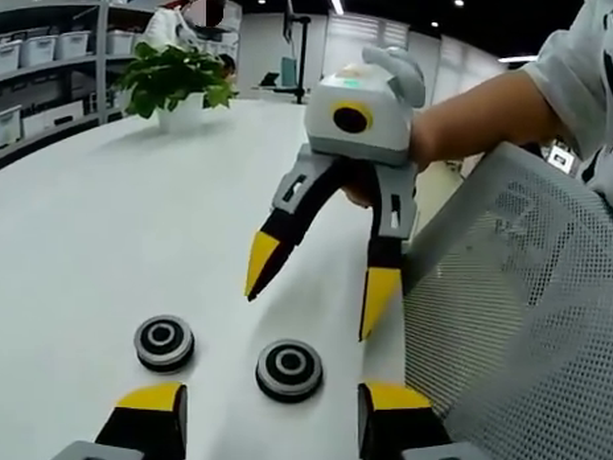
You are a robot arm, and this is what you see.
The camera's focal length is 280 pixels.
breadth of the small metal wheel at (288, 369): 4.2 cm
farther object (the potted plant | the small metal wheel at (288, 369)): the potted plant
